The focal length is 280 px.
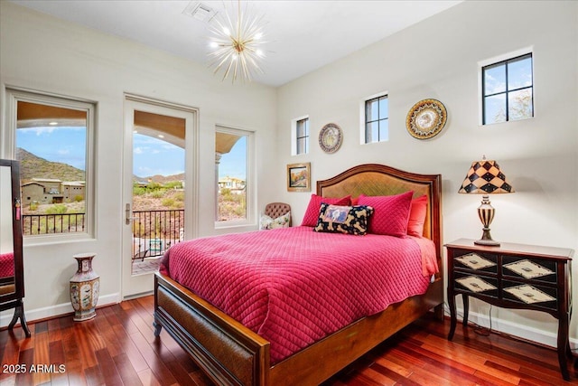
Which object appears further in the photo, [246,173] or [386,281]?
[246,173]

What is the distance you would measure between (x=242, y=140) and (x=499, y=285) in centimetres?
364

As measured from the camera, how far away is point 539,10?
2250mm

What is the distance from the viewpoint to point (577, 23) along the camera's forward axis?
2.09 meters

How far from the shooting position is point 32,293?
8.86 feet

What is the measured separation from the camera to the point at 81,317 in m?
2.70

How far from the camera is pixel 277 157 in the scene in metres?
4.76

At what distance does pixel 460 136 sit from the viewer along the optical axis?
268 centimetres

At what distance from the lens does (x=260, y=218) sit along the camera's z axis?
4445 millimetres

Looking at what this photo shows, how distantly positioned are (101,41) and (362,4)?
2.76m

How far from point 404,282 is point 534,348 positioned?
3.63 feet

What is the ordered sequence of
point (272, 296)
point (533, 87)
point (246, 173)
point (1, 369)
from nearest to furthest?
point (272, 296), point (1, 369), point (533, 87), point (246, 173)

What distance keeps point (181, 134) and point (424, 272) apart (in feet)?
10.7

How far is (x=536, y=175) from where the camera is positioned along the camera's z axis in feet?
7.39

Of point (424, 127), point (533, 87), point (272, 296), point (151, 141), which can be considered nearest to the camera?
point (272, 296)

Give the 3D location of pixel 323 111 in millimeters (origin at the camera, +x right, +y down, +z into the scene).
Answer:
(490, -1146, 4016)

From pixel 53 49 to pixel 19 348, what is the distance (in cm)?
271

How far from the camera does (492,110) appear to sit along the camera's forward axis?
256cm

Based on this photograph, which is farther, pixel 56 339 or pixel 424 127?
pixel 424 127

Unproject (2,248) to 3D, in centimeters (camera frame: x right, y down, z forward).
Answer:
(-239, 46, 237)

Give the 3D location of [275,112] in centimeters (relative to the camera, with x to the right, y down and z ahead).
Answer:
(-23, -135, 477)

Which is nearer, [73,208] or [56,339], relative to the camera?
[56,339]

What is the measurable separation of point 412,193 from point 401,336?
1.25m
